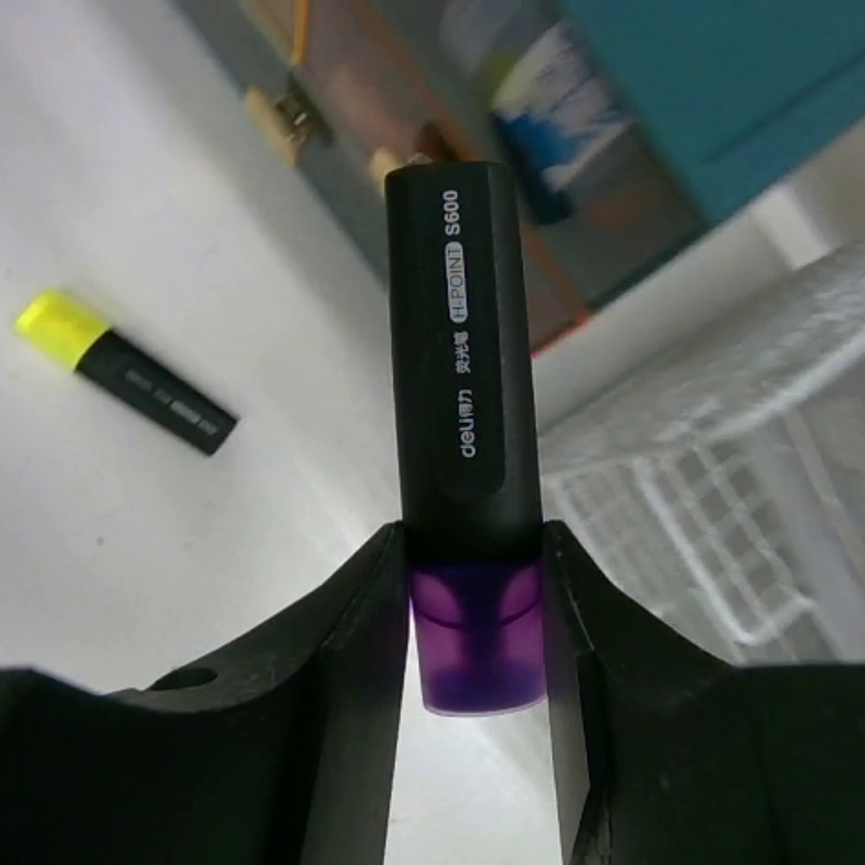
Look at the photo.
Q: What's the end-to-end length of the highlighter at (472, 520)?
a) 19.3 in
b) 4.0 in
c) 8.8 in
A: b
Q: How wide does the hand have to open to take the highlighter at (472, 520)?
a) 1.0 in
b) 0.2 in
c) 0.3 in
d) 0.6 in
A: a
Q: Range to the highlighter at (472, 520)?
a) 41.6 in
b) 10.5 in
c) 20.9 in
d) 5.3 in
A: d
